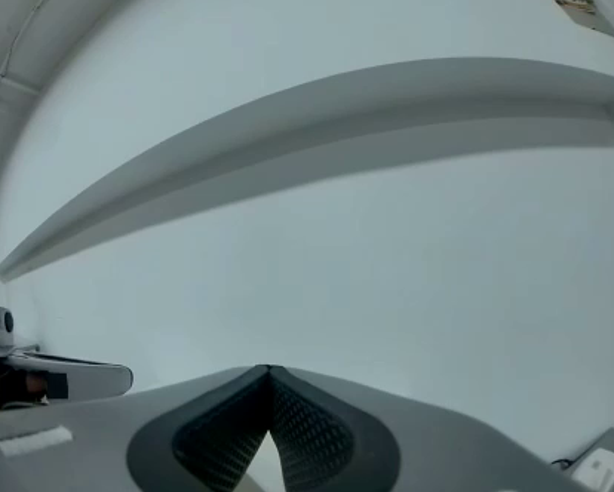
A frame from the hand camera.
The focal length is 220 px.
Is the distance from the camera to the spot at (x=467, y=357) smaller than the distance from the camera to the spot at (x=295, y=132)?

Yep.

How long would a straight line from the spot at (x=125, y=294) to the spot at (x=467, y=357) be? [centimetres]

111.0

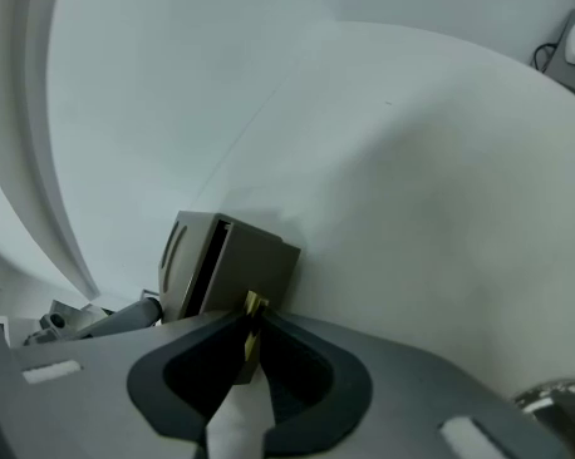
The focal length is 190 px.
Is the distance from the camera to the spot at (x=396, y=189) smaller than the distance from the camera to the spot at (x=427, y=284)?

Nope.

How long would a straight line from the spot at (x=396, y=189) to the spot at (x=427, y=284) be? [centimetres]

5.7

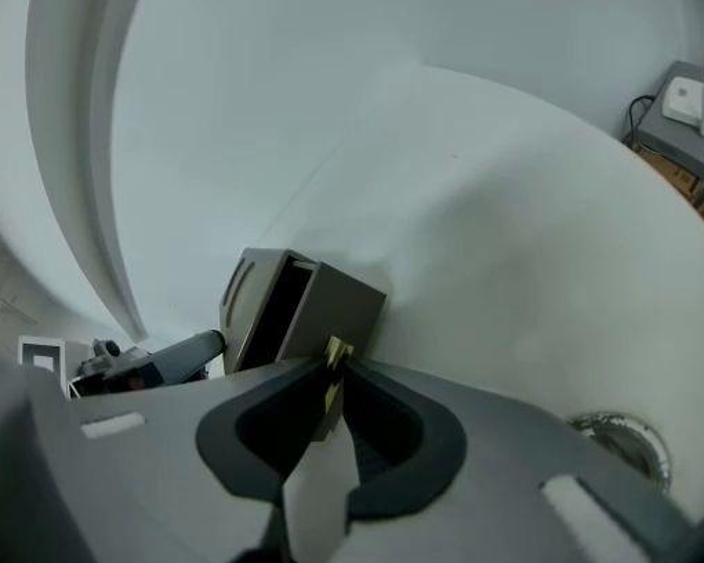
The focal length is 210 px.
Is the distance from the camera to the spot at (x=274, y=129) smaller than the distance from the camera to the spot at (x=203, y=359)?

Nope.

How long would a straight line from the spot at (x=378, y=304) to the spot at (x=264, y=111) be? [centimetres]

43.9

